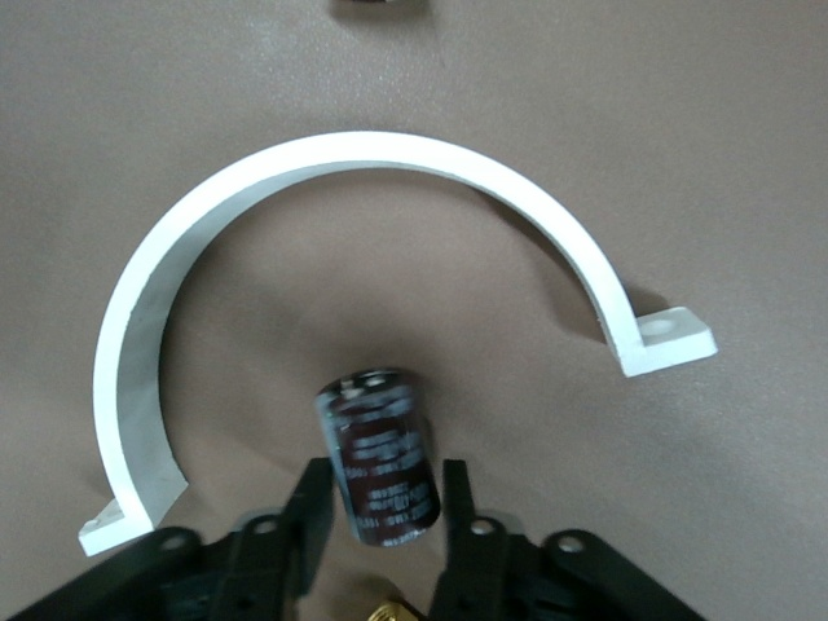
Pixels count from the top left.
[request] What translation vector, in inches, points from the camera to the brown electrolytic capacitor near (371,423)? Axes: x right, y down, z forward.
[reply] [-0.5, 1.2, 5.6]
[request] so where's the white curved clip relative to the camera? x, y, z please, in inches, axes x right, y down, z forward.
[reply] [2.6, 0.3, 5.5]
